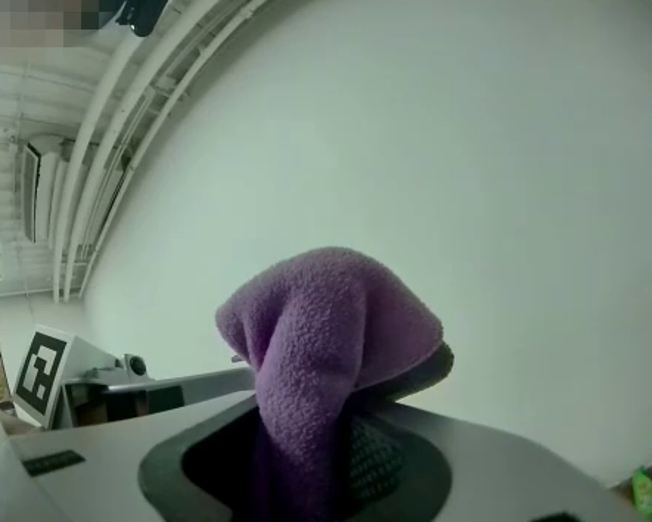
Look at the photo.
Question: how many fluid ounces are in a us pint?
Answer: 16 fluid ounces

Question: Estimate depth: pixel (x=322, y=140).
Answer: 68.0 cm.

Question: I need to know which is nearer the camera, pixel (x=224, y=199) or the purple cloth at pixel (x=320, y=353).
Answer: The purple cloth at pixel (x=320, y=353).

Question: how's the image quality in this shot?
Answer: it's a bit soft and grainy, with a greenish tint and wide-angle distortion.

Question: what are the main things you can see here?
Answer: a cloth, a dark container, a table, a black and white marker, a wall and ceiling pipes

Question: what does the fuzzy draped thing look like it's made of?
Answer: soft fabric, like terry or fleece

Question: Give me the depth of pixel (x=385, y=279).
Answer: 9.1 cm.

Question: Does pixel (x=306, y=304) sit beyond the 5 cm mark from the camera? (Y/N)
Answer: Y.

